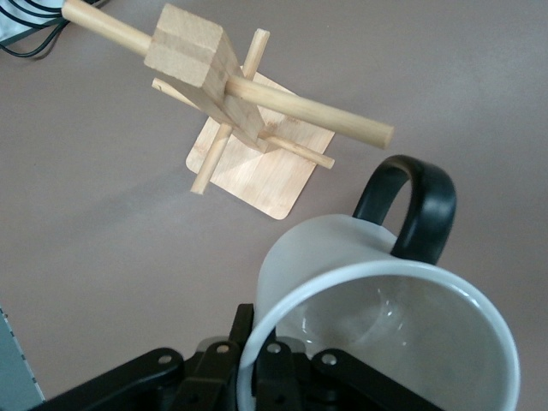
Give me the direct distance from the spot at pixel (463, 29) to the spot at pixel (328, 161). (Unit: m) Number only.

0.318

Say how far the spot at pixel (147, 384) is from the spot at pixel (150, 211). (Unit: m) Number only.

0.412

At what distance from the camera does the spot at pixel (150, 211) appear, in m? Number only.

0.484

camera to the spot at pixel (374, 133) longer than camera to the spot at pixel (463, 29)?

Nope

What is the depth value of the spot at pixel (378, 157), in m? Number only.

0.461

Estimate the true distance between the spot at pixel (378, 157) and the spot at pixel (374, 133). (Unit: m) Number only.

0.347

